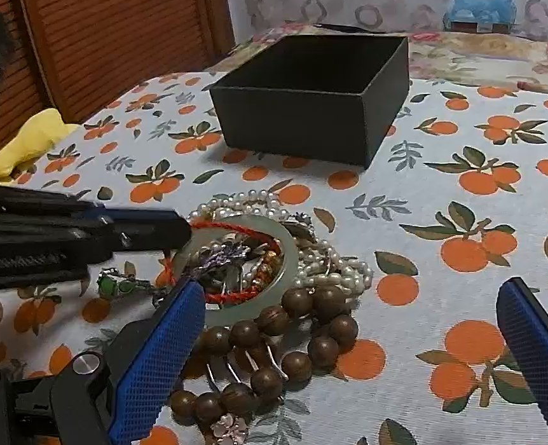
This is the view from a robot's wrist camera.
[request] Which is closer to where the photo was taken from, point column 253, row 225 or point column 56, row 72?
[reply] Point column 253, row 225.
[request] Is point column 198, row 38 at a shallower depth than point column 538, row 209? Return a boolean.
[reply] False
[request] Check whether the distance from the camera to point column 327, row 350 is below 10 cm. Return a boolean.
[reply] False
